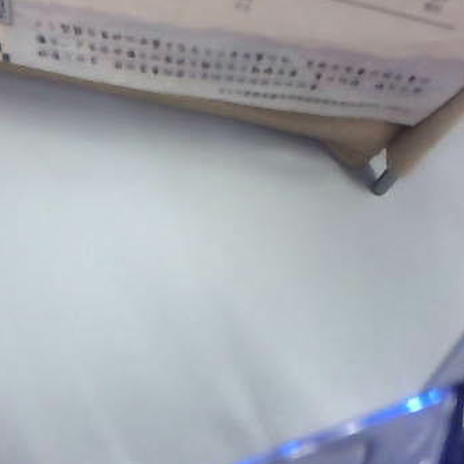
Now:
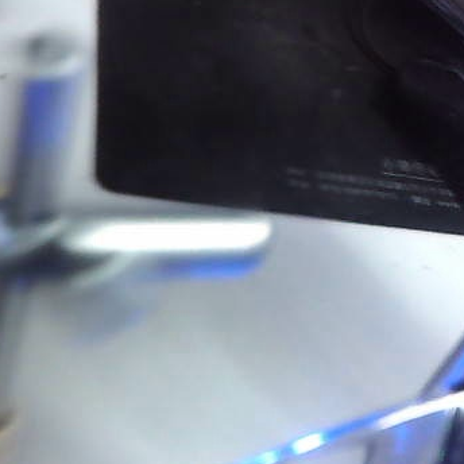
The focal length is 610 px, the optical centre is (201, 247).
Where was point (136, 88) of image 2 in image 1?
out of view
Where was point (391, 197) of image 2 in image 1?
out of view
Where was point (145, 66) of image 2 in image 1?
out of view
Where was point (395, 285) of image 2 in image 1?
out of view
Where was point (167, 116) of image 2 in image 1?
out of view
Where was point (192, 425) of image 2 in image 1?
out of view
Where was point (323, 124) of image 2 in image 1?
out of view
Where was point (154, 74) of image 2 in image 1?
out of view
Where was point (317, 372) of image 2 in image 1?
out of view
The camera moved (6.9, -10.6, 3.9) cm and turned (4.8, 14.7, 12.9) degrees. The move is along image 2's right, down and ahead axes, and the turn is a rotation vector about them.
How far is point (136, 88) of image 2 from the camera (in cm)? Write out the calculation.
Same point in image 1: out of view, so can't triangulate
Depth ≈ 30.1 cm
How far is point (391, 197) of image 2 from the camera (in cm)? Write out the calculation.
Same point in image 1: out of view, so can't triangulate
Depth ≈ 32.0 cm
